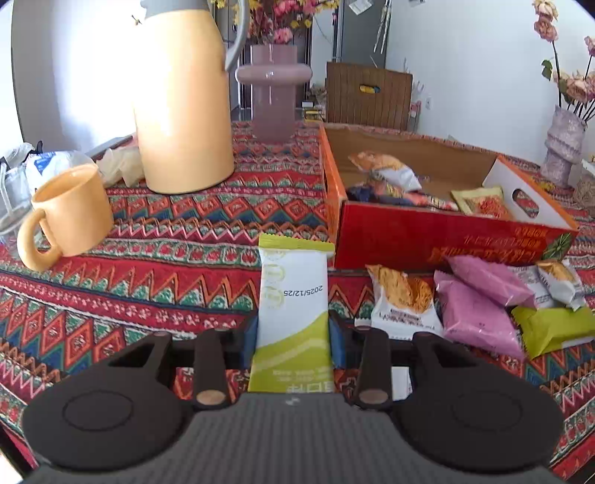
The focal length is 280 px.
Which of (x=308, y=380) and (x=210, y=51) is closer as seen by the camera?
(x=308, y=380)

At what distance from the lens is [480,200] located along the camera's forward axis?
1.150 ft

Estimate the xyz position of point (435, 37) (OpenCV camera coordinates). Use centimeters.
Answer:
(100.4, -149.3, 134.7)

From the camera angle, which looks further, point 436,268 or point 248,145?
point 248,145

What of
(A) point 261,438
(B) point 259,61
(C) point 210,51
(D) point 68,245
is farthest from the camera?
(B) point 259,61

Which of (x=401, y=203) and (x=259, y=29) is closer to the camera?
(x=401, y=203)

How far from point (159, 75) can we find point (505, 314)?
42.8 cm

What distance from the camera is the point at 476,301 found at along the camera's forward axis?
181 mm

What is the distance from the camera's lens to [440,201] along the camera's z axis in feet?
0.771

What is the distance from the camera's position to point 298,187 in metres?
0.372

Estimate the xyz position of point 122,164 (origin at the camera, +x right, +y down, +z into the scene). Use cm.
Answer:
(-27.3, -13.4, 36.8)

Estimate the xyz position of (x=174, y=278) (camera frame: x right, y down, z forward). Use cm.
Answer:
(-10.7, 2.7, 23.2)

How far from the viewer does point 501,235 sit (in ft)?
0.698

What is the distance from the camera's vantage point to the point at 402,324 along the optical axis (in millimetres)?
176

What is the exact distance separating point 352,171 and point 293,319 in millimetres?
340

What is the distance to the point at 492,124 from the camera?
1007 millimetres

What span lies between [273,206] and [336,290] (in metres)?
0.144

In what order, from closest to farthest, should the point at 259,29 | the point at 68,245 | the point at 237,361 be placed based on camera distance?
the point at 237,361, the point at 68,245, the point at 259,29

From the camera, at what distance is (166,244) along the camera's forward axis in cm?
26.8

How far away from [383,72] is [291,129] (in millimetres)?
853

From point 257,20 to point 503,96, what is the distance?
1.199 metres

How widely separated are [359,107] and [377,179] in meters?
1.046

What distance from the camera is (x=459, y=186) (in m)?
0.411
